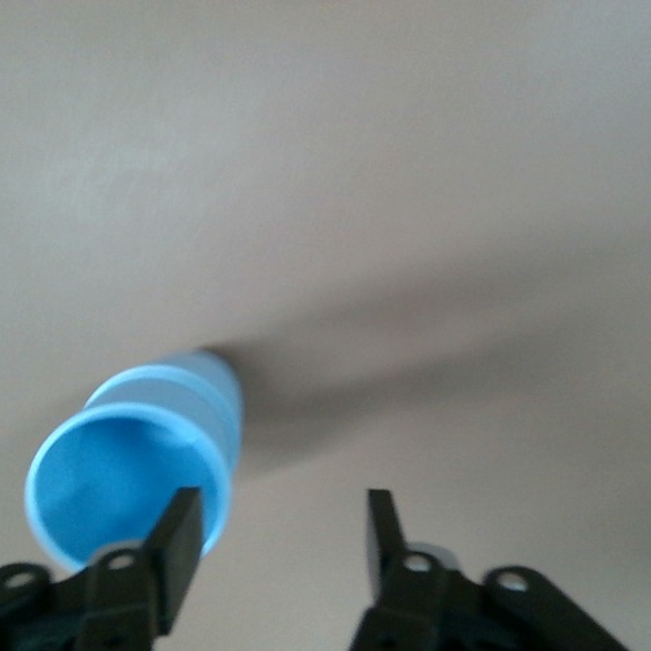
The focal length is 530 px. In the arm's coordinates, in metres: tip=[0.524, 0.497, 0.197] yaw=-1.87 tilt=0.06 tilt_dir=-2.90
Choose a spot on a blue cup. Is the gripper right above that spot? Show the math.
Blue cup: pixel (121, 478)
Spot straight below the gripper: (294, 367)
Offset right in the image ≈ -0.094 m
Offset up in the image ≈ -0.042 m
Image right, in the arm's axes = (cos(yaw), sin(yaw)) = (cos(-1.87), sin(-1.87)) = (-0.295, -0.956)
Image up, in the arm's axes = (-sin(yaw), cos(yaw)) = (0.956, -0.295)
Move = offset right · image right + offset up · image up = -0.094 · (-0.295, -0.956) + (-0.042) · (0.956, -0.295) = (-0.012, 0.102) m
New position = tip + move = (0.524, 0.497) + (-0.012, 0.102) = (0.512, 0.599) m
Distance to move = √((-0.012)² + 0.102²) = 0.103 m
Lined up (within 0.02 m)? 0.103 ≥ 0.02, so no
